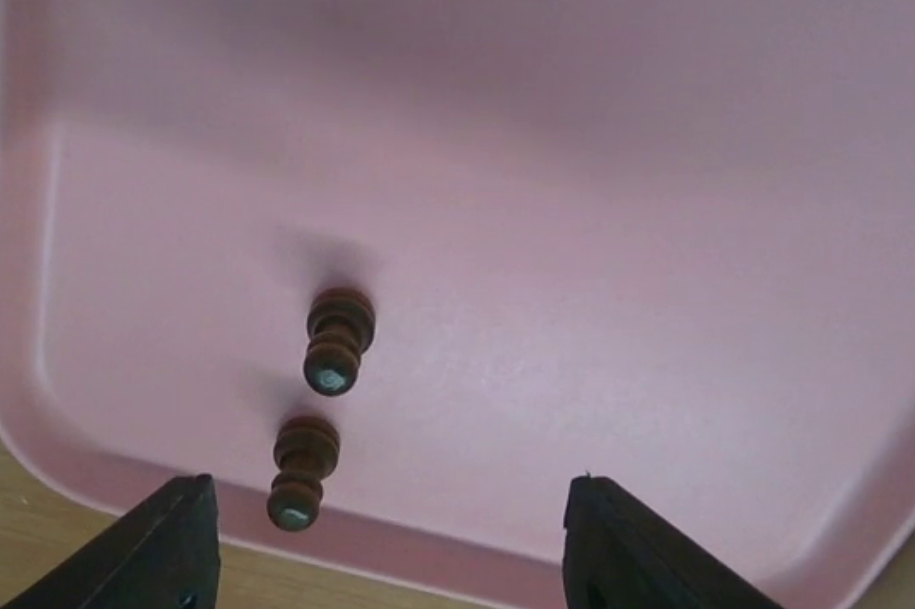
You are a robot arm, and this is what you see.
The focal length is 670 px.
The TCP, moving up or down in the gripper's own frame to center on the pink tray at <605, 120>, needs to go 43mm up.
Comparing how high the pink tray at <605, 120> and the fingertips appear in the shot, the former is higher.
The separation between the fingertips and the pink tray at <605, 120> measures 90mm.
